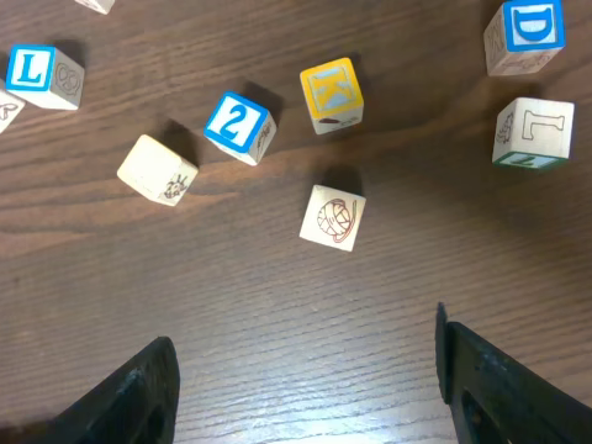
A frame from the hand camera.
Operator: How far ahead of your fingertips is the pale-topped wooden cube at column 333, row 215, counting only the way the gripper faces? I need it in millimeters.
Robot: 130 mm.
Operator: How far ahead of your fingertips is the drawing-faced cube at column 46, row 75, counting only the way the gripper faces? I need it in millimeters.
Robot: 187 mm.
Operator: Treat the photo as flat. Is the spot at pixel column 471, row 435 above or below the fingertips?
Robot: Below.
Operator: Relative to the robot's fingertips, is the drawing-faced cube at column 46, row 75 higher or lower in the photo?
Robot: Higher.
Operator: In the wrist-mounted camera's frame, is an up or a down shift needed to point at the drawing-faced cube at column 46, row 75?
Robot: Up.
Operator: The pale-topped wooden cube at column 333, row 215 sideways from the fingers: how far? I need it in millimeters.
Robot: 18 mm right.
